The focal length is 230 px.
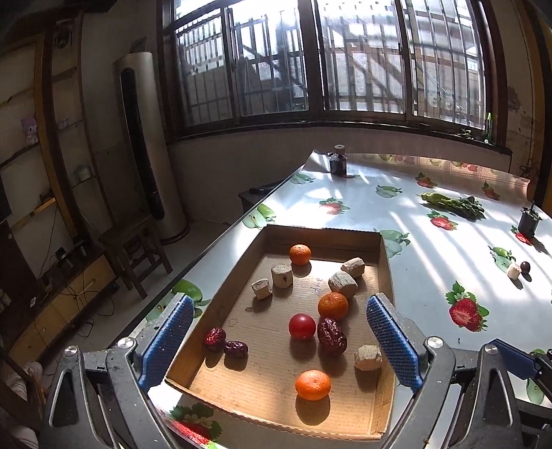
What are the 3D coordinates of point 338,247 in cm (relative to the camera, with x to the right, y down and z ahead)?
(10.6, 3.8, 36.9)

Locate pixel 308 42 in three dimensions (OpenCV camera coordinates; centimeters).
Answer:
(21.4, -123.7, 114.8)

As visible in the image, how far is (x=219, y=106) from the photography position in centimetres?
169.7

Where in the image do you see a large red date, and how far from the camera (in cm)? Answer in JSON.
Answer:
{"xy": [332, 336], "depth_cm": 20.5}

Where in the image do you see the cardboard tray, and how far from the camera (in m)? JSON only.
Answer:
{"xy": [386, 277], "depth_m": 0.268}

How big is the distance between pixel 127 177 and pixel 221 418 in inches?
76.06

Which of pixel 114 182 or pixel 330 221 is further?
pixel 114 182

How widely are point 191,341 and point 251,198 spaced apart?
1.16 m

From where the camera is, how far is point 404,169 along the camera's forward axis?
663 millimetres

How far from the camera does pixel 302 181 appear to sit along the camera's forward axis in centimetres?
66.4

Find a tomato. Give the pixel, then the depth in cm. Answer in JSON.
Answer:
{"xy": [302, 325], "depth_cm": 22.3}

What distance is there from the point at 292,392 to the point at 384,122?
4.861 ft

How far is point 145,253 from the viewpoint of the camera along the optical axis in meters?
1.57

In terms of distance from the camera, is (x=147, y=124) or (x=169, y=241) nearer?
(x=147, y=124)

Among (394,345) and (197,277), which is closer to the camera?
(394,345)

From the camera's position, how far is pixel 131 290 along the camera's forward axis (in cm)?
138.7

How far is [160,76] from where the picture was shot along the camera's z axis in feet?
5.00

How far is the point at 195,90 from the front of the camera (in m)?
1.68

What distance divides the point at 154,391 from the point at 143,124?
1.84 meters

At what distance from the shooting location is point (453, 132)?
1.00 m
